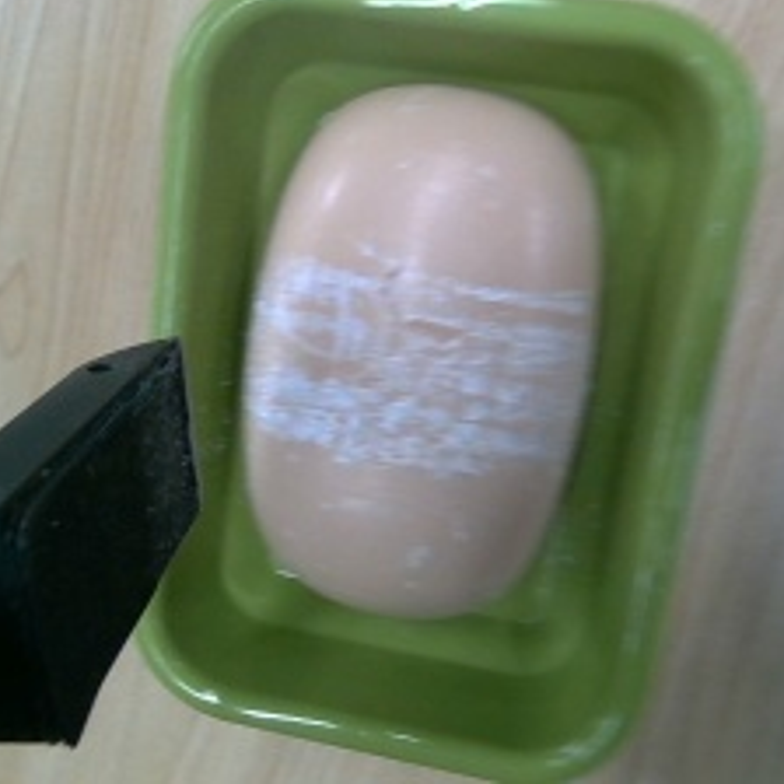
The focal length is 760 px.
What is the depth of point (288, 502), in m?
0.124
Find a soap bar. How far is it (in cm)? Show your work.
Location: (418, 344)
Endpoints: (383, 614), (458, 88)
Apparent span = sqrt((458 - 383)**2 + (614 - 88)**2) = 531 px
True span ~ 8.6 cm
Distance from the camera = focal length * true span / apparent span = 760 * 8.6 / 531 = 12.3 cm
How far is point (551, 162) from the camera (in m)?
0.114
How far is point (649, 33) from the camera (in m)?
0.107
